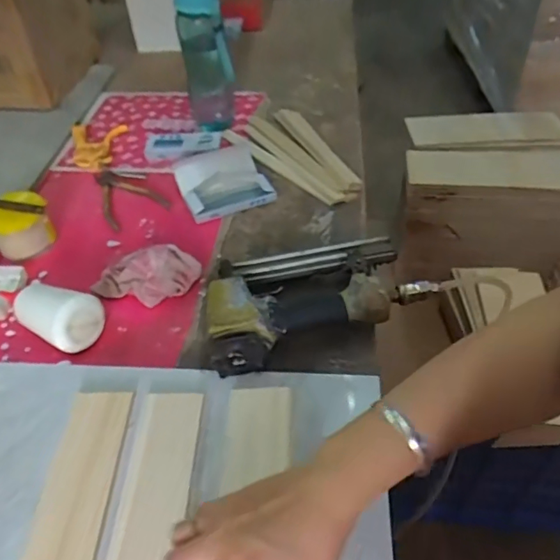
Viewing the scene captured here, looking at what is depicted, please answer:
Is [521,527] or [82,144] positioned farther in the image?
[521,527]

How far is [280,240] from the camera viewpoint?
692 mm

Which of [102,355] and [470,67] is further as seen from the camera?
[470,67]

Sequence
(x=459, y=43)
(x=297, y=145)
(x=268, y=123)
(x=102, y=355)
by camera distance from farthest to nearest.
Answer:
(x=459, y=43)
(x=268, y=123)
(x=297, y=145)
(x=102, y=355)

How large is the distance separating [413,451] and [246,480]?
143 millimetres

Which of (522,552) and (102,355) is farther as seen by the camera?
(522,552)

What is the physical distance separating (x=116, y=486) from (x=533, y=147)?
0.846 m

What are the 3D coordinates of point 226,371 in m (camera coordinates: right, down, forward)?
(-0.053, 0.092, 0.510)

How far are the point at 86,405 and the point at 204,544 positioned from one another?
207 millimetres

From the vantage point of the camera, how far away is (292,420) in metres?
0.439

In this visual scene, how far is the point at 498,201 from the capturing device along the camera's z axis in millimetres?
843

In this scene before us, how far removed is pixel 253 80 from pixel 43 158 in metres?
0.431

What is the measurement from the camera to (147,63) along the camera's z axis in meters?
1.129

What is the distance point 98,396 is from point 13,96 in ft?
2.381

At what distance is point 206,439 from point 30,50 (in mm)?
773

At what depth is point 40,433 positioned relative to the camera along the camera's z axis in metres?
0.482

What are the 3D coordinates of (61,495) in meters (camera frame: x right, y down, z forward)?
(-0.189, 0.186, 0.440)

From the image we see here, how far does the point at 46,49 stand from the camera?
0.923 metres

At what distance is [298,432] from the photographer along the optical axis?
431mm

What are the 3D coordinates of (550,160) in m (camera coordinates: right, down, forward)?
(0.476, -0.211, 0.896)

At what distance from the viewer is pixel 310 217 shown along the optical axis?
71.7 centimetres

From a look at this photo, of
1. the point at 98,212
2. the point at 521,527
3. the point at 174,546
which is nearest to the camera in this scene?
the point at 174,546

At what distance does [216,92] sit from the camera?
891 mm
